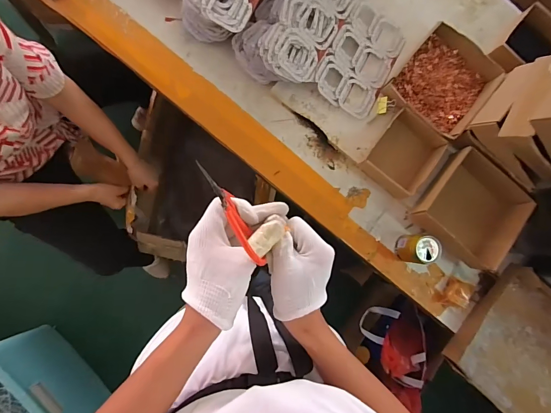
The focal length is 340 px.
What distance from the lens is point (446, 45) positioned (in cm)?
77.9

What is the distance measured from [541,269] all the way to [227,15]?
88.3 cm

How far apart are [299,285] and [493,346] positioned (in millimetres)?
681

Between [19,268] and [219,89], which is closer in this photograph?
[219,89]

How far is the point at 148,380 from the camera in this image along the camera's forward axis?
316mm

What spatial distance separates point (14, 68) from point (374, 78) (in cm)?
74.0

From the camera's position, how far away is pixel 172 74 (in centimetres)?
75.8

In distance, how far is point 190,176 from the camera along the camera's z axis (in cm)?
121.0

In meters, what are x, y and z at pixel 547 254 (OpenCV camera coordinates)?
(0.601, 0.106, 0.746)

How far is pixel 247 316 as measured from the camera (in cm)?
45.8

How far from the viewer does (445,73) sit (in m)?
0.78

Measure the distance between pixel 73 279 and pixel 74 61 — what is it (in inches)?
30.29

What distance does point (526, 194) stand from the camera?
2.426 ft

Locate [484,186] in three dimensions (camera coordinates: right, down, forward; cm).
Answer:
(48.1, -4.5, 77.8)

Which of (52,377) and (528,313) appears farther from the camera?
(52,377)

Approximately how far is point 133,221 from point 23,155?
28.7 cm

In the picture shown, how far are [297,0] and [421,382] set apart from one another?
45.42 inches

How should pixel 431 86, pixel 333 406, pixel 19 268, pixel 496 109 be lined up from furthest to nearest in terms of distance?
1. pixel 19 268
2. pixel 431 86
3. pixel 496 109
4. pixel 333 406

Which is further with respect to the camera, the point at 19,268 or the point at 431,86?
the point at 19,268

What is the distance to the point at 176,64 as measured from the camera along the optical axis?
75.8cm

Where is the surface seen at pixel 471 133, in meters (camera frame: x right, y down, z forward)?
(0.424, -0.158, 0.730)

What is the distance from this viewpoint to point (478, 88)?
0.78 metres

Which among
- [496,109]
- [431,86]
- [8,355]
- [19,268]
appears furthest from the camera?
[19,268]
